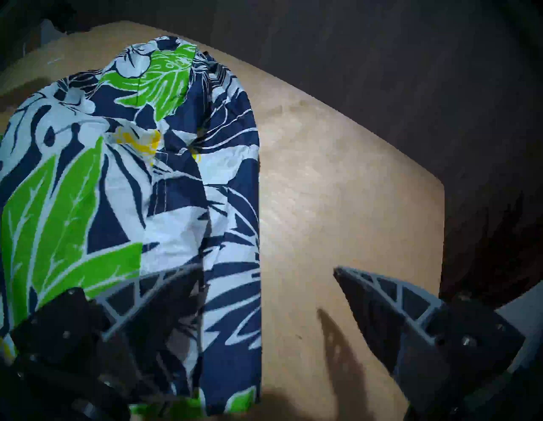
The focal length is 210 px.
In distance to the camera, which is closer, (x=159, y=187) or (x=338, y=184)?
(x=159, y=187)

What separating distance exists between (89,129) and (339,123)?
15.23 inches

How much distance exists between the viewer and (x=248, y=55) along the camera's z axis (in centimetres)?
102.1

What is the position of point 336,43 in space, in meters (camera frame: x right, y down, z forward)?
(0.285, -0.687, 0.761)

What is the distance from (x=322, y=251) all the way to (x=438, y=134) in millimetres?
860

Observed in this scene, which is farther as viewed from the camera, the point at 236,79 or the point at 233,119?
the point at 236,79

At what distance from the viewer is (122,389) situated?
0.052 meters

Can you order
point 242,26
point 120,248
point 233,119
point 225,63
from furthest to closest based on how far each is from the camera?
point 242,26
point 225,63
point 233,119
point 120,248

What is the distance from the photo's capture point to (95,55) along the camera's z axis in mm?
353

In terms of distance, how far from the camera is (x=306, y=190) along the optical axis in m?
0.248

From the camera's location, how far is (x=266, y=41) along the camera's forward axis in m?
0.923

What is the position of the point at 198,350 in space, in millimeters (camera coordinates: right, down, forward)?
(-41, 82, 110)

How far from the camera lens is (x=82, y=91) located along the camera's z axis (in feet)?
0.655

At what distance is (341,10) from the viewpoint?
666 millimetres

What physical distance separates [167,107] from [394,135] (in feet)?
2.964

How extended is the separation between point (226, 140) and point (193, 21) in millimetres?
1413

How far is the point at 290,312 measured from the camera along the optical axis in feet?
0.525

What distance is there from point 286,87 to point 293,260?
0.394 m

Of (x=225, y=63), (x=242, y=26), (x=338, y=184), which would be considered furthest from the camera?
(x=242, y=26)

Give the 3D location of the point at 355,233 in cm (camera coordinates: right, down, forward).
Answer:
(9.7, 2.8, 22.6)

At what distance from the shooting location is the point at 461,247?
85.0cm

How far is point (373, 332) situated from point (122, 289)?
0.099 metres

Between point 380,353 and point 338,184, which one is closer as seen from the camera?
point 380,353
